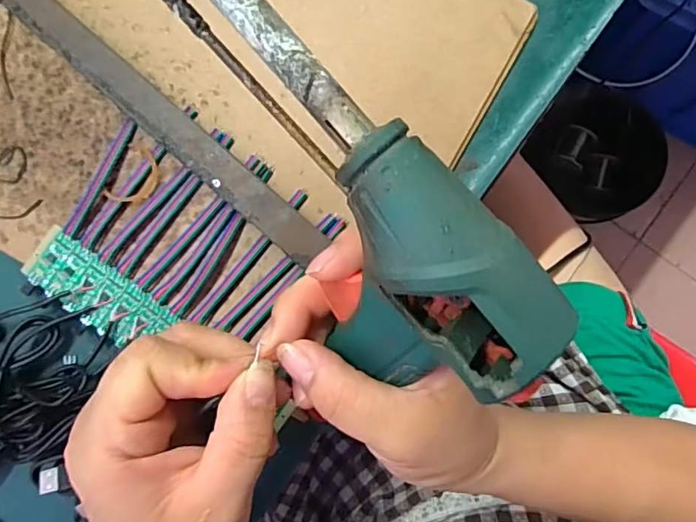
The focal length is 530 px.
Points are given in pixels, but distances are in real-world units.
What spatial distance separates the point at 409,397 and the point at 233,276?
0.454ft

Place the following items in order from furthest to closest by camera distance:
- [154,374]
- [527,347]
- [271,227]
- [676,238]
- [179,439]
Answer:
[676,238], [271,227], [179,439], [154,374], [527,347]

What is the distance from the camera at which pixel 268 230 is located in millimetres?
281

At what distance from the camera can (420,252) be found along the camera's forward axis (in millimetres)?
155

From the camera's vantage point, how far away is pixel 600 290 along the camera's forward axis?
1.410 ft

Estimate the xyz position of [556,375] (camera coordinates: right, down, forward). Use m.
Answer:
(0.159, 0.087, 0.393)

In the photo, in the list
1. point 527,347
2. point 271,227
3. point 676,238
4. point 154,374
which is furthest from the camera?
point 676,238

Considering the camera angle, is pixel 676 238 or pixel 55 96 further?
pixel 676 238

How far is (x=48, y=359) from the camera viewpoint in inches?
12.18

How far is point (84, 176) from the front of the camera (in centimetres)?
30.5

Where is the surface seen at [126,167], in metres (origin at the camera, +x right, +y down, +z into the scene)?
(-0.121, -0.051, 0.303)

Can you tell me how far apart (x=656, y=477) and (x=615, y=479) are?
0.98 inches

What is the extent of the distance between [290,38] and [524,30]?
17.9cm

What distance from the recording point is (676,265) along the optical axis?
1015mm

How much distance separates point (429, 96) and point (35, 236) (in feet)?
0.756

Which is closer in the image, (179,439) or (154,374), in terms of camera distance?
(154,374)

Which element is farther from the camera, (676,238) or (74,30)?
(676,238)

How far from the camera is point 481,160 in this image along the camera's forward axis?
0.292 meters

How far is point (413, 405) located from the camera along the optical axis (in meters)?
0.198

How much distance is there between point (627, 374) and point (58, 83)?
43.6cm

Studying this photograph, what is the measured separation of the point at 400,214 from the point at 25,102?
25.7 centimetres

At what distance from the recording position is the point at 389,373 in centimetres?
20.2

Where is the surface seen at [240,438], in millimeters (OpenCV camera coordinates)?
(-37, 63, 191)
